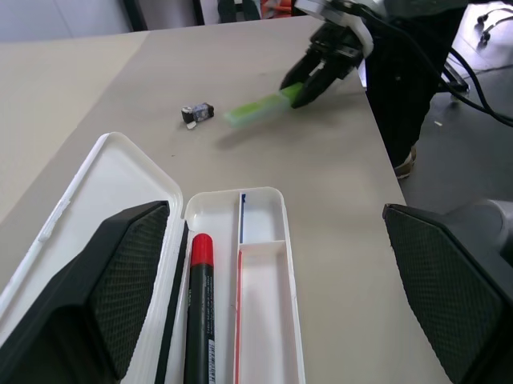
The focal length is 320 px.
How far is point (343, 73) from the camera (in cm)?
34.7
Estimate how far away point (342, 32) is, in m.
0.332
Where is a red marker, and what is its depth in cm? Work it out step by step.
Pixel: (199, 305)
Edge pixels: (187, 308), (213, 308)
Size in the image = 213 - 187 = 26 px
Actual size: about 1.7 cm
Distance = focal length * actual size / size in the image = 320 * 1.7 / 26 = 20.9 cm
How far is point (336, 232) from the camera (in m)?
0.264
